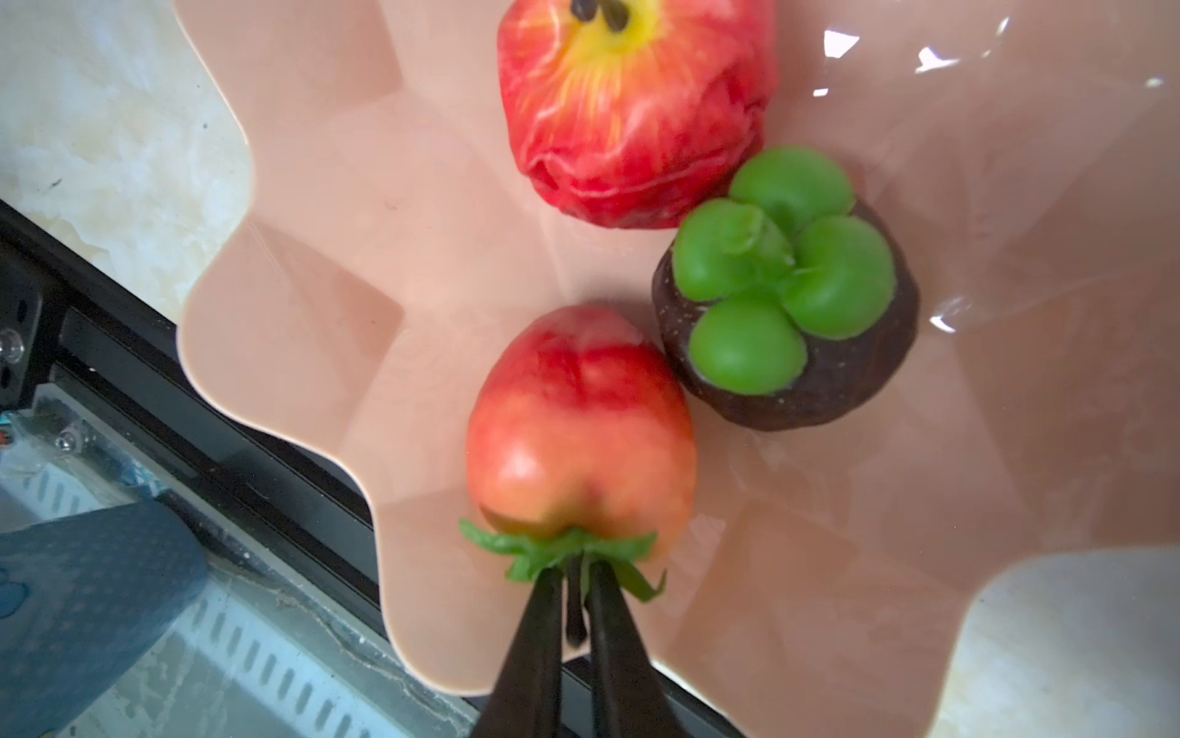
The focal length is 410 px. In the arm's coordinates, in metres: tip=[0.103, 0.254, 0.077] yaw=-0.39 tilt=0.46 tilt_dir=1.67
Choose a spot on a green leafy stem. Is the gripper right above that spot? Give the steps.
Green leafy stem: at (534, 555)
Going straight down, the gripper lands at: (568, 586)
Offset right in the image: about -0.005 m
Offset up in the image: about 0.011 m
Image right, in the arm's axes = (cos(yaw), sin(yaw)) = (cos(-0.39), sin(-0.39)) = (0.925, -0.380)
Image up, in the arm's axes = (-sin(yaw), cos(yaw)) = (0.380, 0.925)
Move = offset right * image right + offset up * image up = -0.005 * (0.925, -0.380) + 0.011 * (0.380, 0.925) = (0.000, 0.012) m
Target = tip + move = (0.103, 0.254) + (0.000, 0.012) = (0.103, 0.266) m
Length of the move = sqrt(0.000^2 + 0.012^2) = 0.012 m
Lined up (within 0.02 m)? 0.012 < 0.02, so yes
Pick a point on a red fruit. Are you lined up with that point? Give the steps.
Red fruit: at (579, 428)
Going straight down, the gripper lands at: (568, 586)
Offset right in the image: about 0.003 m
Offset up in the image: about 0.035 m
Image right, in the arm's axes = (cos(yaw), sin(yaw)) = (cos(-0.39), sin(-0.39)) = (0.925, -0.380)
Image up, in the arm's axes = (-sin(yaw), cos(yaw)) = (0.380, 0.925)
Move = offset right * image right + offset up * image up = 0.003 * (0.925, -0.380) + 0.035 * (0.380, 0.925) = (0.016, 0.031) m
Target = tip + move = (0.103, 0.254) + (0.016, 0.031) = (0.119, 0.285) m
Length of the move = sqrt(0.016^2 + 0.031^2) = 0.035 m
Lined up (within 0.02 m)? 0.035 >= 0.02, so no
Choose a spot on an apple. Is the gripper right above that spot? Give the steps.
Apple: at (637, 85)
Going straight down, the gripper lands at: (568, 586)
Offset right in the image: about 0.015 m
Offset up in the image: about 0.098 m
Image right, in the arm's axes = (cos(yaw), sin(yaw)) = (cos(-0.39), sin(-0.39)) = (0.925, -0.380)
Image up, in the arm's axes = (-sin(yaw), cos(yaw)) = (0.380, 0.925)
Move = offset right * image right + offset up * image up = 0.015 * (0.925, -0.380) + 0.098 * (0.380, 0.925) = (0.051, 0.085) m
Target = tip + move = (0.103, 0.254) + (0.051, 0.085) = (0.154, 0.339) m
Length of the move = sqrt(0.051^2 + 0.085^2) = 0.099 m
Lined up (within 0.02 m)? 0.099 >= 0.02, so no
